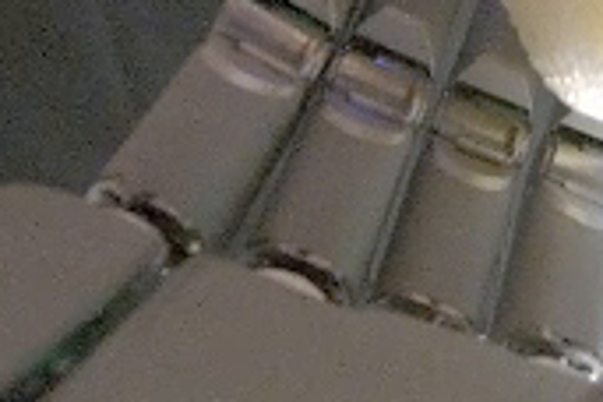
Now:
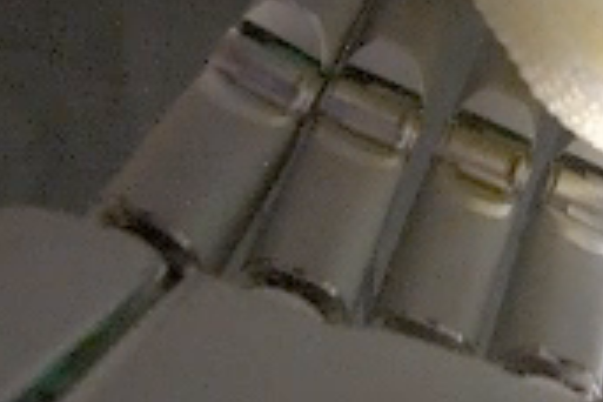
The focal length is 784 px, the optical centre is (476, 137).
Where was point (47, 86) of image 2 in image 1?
out of view
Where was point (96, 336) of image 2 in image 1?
on the gripper
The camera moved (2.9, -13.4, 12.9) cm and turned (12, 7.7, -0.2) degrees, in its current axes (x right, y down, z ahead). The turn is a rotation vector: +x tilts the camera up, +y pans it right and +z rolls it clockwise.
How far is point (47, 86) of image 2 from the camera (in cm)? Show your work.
Same point in image 1: out of view, so can't triangulate
Depth ≈ 50.0 cm
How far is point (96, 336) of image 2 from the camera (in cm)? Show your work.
Same point in image 1: it moves with the camera, so can't triangulate
Depth ≈ 6.4 cm
